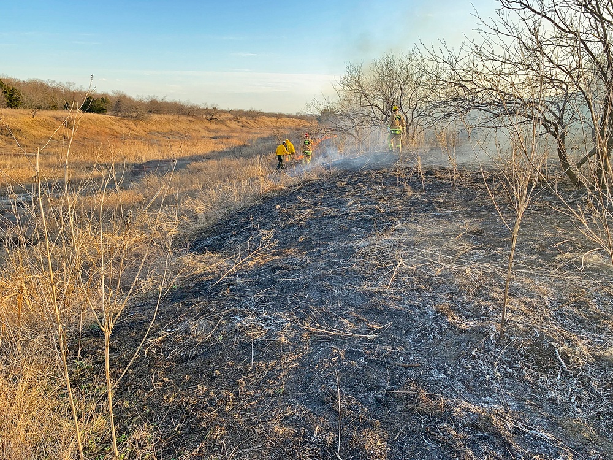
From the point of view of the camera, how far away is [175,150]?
2602 cm

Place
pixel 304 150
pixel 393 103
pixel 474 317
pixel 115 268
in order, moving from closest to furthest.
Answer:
pixel 474 317 → pixel 115 268 → pixel 304 150 → pixel 393 103

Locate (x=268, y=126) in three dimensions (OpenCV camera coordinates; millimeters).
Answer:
(-6178, -16756, 56188)

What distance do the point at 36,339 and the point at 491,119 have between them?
23.6 feet

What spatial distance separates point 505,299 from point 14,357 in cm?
406

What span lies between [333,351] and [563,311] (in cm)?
203

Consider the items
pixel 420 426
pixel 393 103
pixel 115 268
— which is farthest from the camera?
pixel 393 103

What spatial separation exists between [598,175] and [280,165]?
9.48m

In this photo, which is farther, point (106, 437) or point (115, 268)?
point (115, 268)

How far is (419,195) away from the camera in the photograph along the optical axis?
7016 mm

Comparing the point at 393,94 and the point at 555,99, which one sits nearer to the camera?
the point at 555,99

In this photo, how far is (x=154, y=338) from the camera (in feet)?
11.0

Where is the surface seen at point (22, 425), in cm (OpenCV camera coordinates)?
(-182, 125, 223)

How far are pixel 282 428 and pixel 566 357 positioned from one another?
210 centimetres

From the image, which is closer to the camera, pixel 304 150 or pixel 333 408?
pixel 333 408

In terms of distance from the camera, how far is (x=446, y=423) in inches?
85.0

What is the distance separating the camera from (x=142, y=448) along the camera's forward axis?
2205 millimetres

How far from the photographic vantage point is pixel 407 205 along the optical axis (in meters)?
6.48

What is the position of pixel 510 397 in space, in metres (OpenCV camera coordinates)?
(1.35, 1.11, 2.30)

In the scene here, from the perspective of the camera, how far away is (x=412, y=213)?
6.02 meters

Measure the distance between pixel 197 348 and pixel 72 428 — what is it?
1036 millimetres

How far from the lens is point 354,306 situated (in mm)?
3535

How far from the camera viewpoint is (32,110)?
26594 mm
